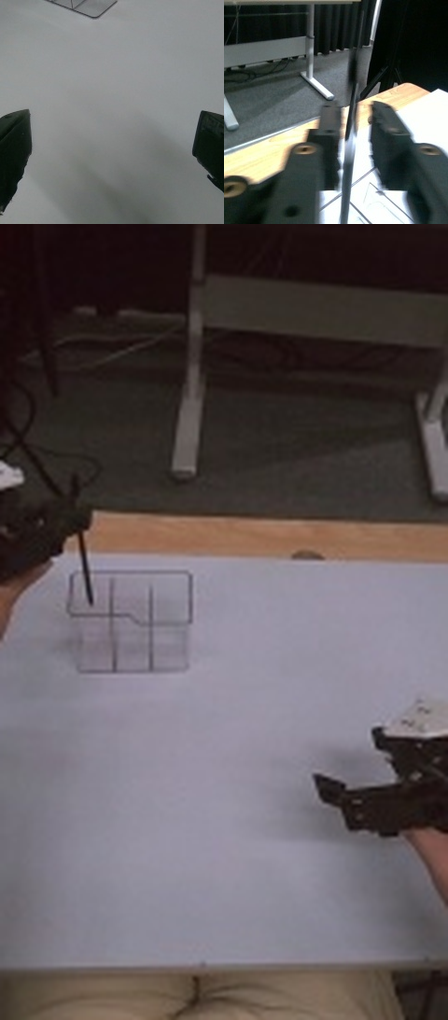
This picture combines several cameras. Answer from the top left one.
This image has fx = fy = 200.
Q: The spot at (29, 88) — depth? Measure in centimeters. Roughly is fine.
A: 22cm
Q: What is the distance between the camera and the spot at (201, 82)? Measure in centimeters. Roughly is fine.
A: 22cm
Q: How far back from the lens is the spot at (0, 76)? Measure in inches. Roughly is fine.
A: 9in
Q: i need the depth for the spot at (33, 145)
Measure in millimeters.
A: 180mm
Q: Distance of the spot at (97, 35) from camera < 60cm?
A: yep
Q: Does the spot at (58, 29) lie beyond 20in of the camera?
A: nope
